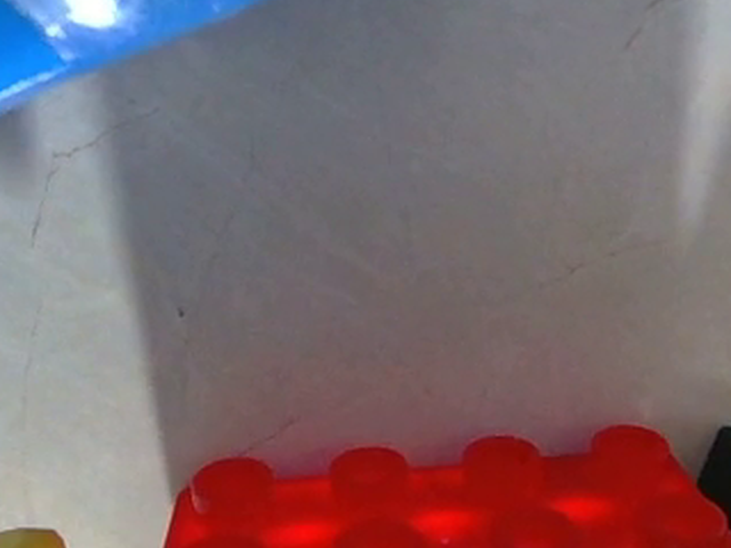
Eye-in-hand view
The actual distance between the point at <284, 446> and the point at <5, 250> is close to 1.6 inches.
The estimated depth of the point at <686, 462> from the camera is 4.7 inches.
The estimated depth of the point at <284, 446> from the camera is 4.5 inches.
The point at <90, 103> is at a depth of 3.9 inches.
